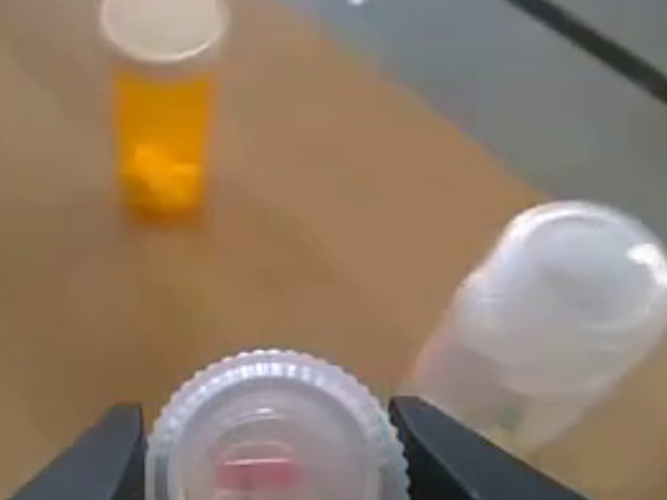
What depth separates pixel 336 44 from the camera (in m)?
0.262

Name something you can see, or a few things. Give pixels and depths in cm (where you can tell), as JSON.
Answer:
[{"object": "pinkish-white bottle", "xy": [275, 491]}, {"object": "orange bottle", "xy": [163, 97], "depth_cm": 17.4}]

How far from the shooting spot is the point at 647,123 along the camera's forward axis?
1695mm

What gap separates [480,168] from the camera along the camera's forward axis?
0.244 m

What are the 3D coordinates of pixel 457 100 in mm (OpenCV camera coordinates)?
(226, -281, 1639)

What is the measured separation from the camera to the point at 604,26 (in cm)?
183.0

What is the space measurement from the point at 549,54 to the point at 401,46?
297mm

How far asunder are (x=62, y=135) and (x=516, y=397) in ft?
0.453

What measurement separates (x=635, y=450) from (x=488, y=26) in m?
1.658

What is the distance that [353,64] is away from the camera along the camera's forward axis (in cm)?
25.8

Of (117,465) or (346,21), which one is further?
(346,21)

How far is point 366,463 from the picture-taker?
3.91 inches

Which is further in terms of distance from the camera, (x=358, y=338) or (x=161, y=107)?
(x=358, y=338)

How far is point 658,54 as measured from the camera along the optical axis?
1806 mm

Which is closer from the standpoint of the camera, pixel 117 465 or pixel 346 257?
pixel 117 465

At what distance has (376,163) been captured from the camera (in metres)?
0.238

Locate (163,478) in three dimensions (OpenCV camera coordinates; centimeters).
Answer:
(-2.0, 2.8, 9.6)

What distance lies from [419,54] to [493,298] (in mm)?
1585
